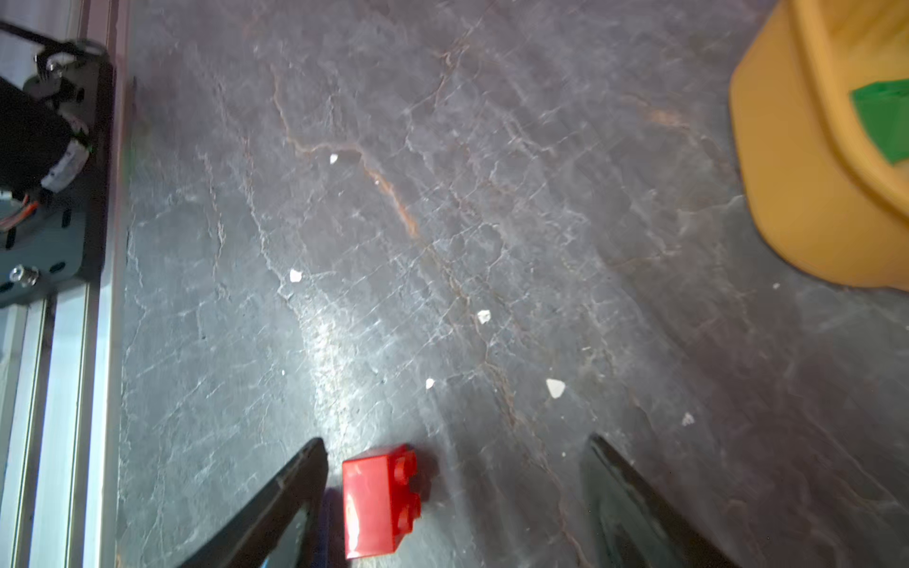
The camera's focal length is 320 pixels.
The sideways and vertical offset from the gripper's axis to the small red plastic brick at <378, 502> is 2.6 cm to the left and 4.2 cm down.
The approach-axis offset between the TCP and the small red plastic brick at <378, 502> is 1.3 cm.
